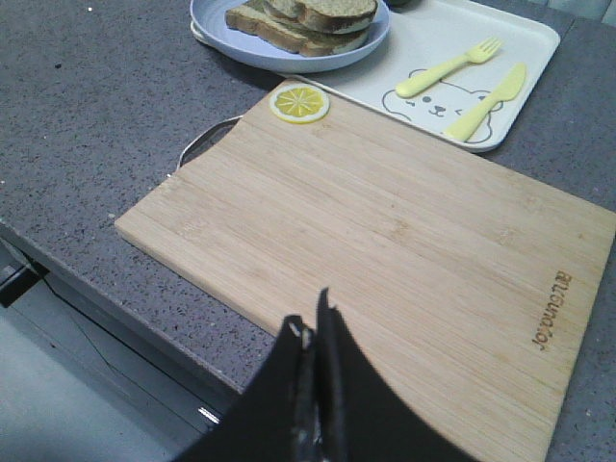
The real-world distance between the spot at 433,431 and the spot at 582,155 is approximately 47.3 centimetres.
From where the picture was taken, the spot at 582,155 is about 45.9 centimetres away.
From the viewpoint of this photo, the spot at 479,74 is 52.9 centimetres away.
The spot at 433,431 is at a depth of 6.7 centimetres.
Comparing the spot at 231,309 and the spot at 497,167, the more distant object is the spot at 497,167.
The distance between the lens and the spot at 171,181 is 39.7 centimetres.
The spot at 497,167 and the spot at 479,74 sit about 16.3 centimetres from each other.
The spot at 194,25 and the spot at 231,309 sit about 36.6 centimetres from each other.
